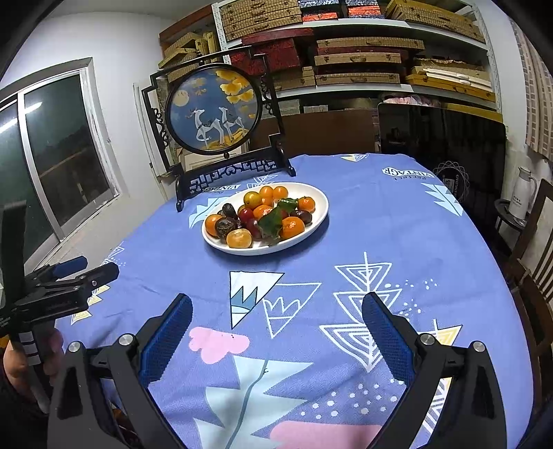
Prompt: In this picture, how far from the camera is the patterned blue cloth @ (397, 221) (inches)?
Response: 14.2

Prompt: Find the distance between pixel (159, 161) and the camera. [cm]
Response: 144.9

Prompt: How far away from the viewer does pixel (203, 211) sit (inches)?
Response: 22.0

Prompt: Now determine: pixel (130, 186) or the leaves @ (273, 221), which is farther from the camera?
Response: pixel (130, 186)

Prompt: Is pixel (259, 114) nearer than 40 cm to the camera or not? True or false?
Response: false

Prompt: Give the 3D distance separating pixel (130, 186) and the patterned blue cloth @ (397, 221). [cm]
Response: 160.8

